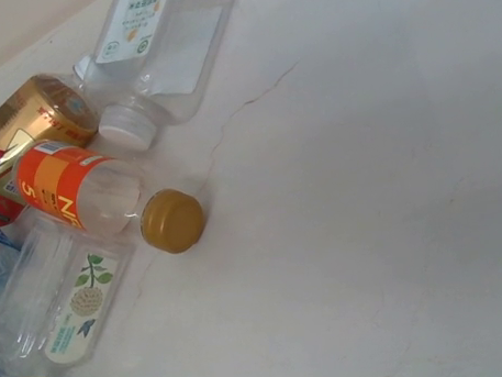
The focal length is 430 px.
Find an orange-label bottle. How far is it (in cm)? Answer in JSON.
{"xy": [53, 170], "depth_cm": 30.5}
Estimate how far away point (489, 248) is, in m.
0.21
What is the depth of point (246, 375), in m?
0.25
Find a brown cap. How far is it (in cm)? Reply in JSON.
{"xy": [173, 223], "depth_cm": 27.0}
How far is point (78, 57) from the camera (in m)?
0.45
